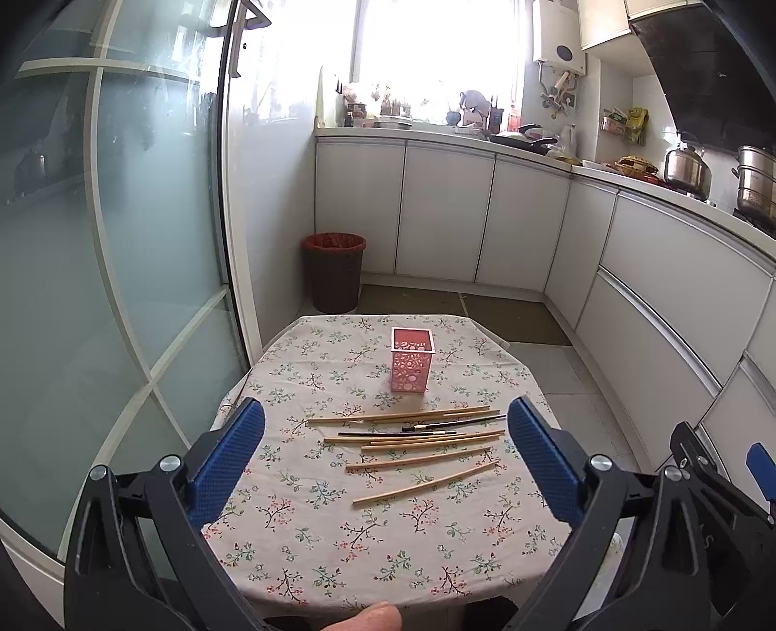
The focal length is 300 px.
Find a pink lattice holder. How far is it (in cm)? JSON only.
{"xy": [413, 351], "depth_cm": 51.2}
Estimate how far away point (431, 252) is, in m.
1.397
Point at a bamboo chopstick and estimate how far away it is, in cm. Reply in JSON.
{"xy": [489, 465], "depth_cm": 42.3}
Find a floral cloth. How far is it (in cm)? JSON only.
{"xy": [289, 538], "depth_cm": 30.2}
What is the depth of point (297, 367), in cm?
60.0
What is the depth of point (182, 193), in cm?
32.5
